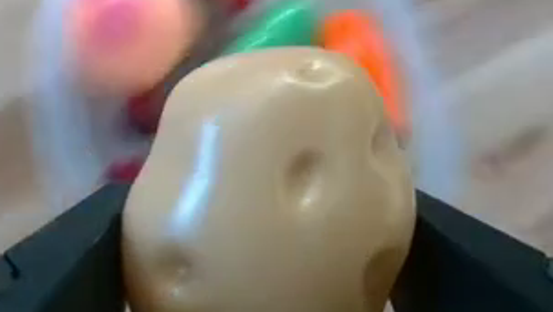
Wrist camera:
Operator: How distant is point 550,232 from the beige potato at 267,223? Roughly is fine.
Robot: 309 millimetres or so.
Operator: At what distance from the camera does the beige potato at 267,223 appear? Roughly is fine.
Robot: 81 millimetres from the camera.
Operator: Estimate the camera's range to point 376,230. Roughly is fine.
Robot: The camera is 86 millimetres from point 376,230.
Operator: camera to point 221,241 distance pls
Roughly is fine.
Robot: 81 millimetres or so.
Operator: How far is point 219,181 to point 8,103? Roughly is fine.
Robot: Best guess: 199 millimetres.
